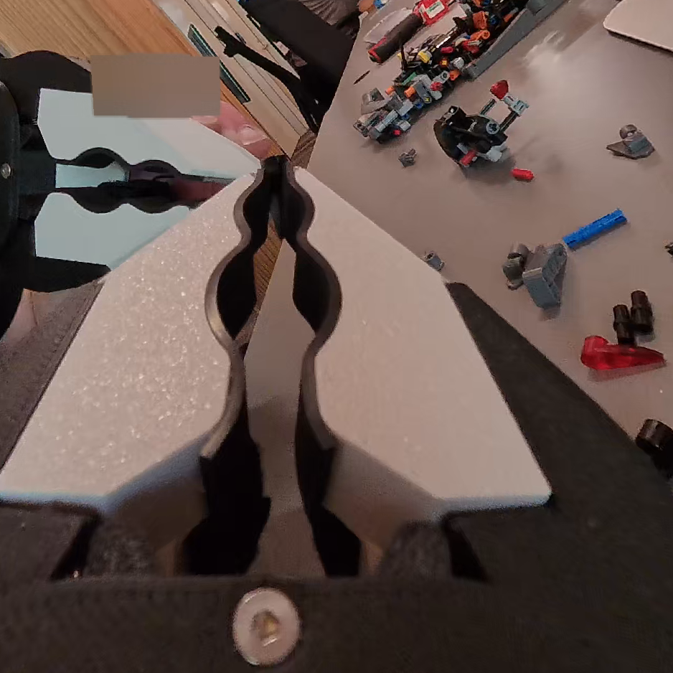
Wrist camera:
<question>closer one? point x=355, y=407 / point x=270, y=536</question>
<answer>Of point x=355, y=407 and point x=270, y=536, the one in front from the camera's view is point x=355, y=407.</answer>
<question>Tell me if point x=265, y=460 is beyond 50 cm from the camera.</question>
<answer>no</answer>
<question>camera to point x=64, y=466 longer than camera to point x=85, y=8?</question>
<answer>no</answer>
